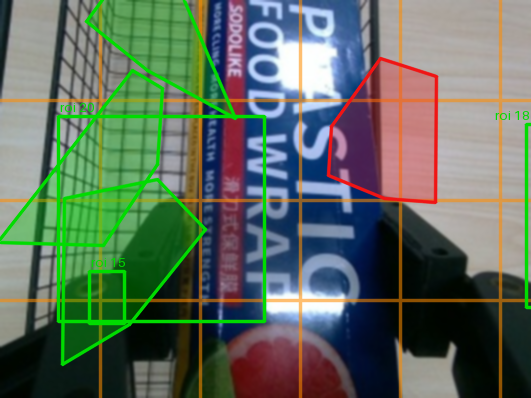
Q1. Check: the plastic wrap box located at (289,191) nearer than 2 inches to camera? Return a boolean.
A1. false

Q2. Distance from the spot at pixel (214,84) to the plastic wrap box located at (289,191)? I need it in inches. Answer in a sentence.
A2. The spot at pixel (214,84) lies at a distance from the plastic wrap box located at (289,191) of about 1.2 inches.

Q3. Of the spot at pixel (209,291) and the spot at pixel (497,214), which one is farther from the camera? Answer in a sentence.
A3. For the spot at pixel (497,214) versus the spot at pixel (209,291), the deeper object is the spot at pixel (497,214).

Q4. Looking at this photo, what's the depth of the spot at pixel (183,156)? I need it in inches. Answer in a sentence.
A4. The z-distance from the camera to the spot at pixel (183,156) is 9.2 inches.

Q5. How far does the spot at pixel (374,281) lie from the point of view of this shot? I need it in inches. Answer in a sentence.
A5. From the viewpoint of this photo, the spot at pixel (374,281) is 3.2 inches away.

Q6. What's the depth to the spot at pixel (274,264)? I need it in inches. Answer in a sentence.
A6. The distance from the camera to the spot at pixel (274,264) is 2.9 inches.

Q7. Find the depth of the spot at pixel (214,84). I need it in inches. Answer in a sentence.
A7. From the lens, the spot at pixel (214,84) is about 3.4 inches away.

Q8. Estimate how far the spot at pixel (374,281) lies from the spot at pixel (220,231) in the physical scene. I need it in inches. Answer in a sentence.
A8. Going straight from the spot at pixel (220,231) to the spot at pixel (374,281) covers 1.4 inches.

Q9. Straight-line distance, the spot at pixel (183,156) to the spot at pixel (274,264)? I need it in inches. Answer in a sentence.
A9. The direct distance between the spot at pixel (183,156) and the spot at pixel (274,264) works out to 6.8 inches.

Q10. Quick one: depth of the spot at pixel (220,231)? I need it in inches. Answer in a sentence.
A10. The distance from the camera to the spot at pixel (220,231) is 2.9 inches.

